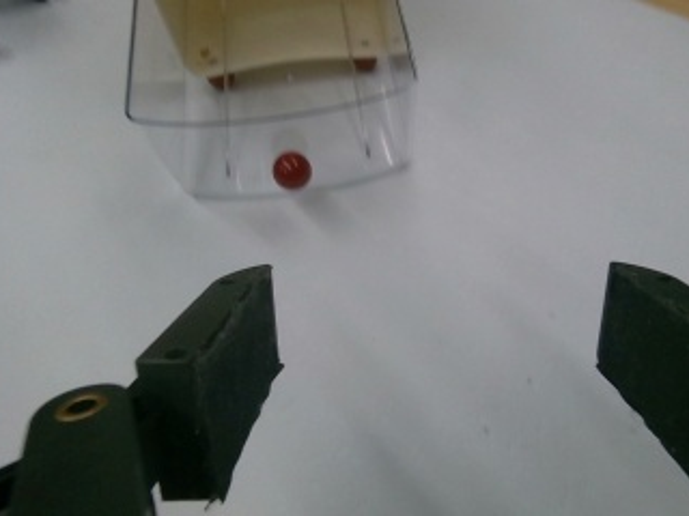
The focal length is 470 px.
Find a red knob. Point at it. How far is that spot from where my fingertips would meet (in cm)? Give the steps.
Where the fingertips would meet: pixel (434, 284), depth ≈ 11.2 cm
Red knob: pixel (291, 170), depth ≈ 23.7 cm
Ahead = object depth - fingertip depth = 23.7 - 11.2 = 12.5 cm
Right of the fingertips ≈ -6.2 cm
Down from the fingertips ≈ -5.0 cm
Distance = √(ahead² + right² + down²) = √(12.5² + (-6.2)² + (-5.0)²) = 14.8 cm
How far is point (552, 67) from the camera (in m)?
0.312
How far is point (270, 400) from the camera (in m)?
0.180
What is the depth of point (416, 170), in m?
0.254
